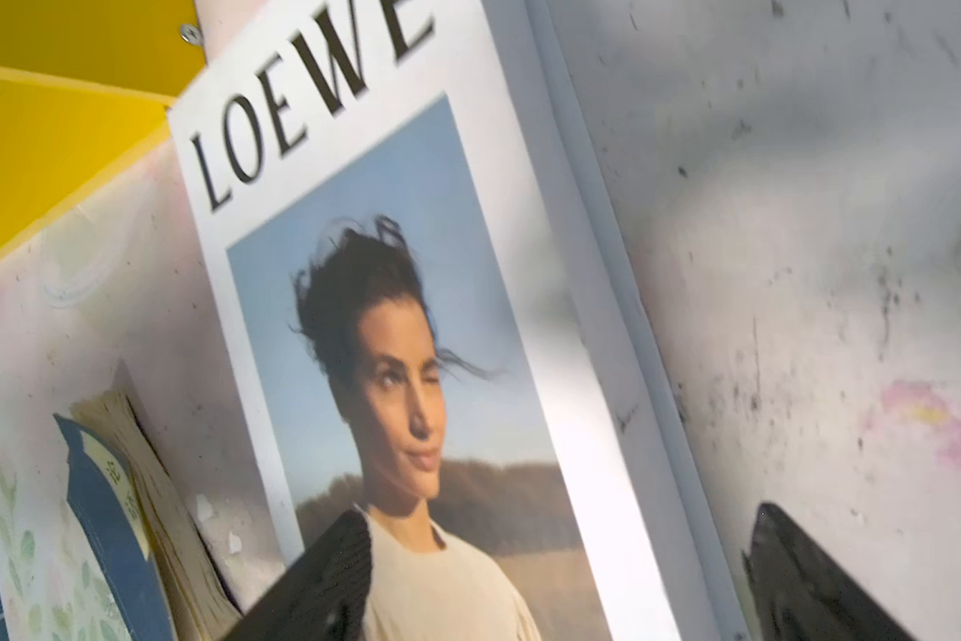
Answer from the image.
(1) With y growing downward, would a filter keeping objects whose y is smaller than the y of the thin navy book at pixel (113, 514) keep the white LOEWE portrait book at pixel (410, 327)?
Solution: yes
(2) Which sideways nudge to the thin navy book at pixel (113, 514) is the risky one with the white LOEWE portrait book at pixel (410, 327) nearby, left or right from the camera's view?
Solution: right
